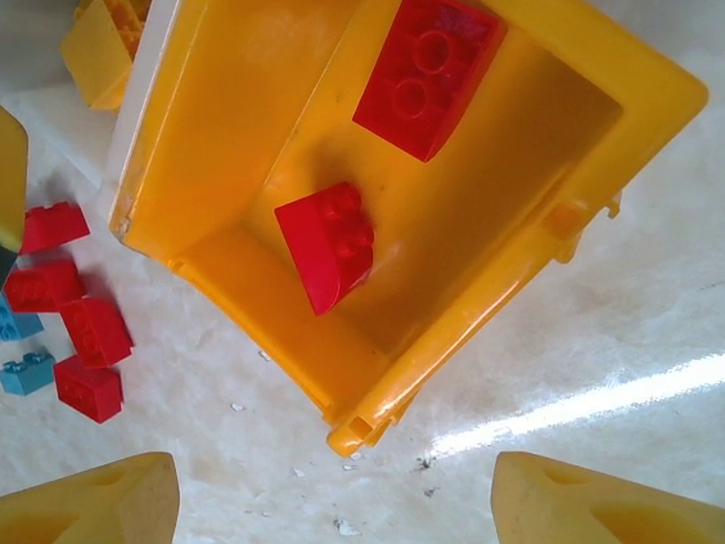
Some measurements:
How far should the hand move laterally to line up with the orange bin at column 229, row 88? Tell me briefly. -> For the orange bin: 34 mm to the left.
Approach-axis distance from fingertips to the orange bin, please. Tell me briefly. -> 109 mm more.
wrist camera vertical offset from the gripper's centerline to the orange bin
Tell me briefly. -> Around 59 mm up, I think.
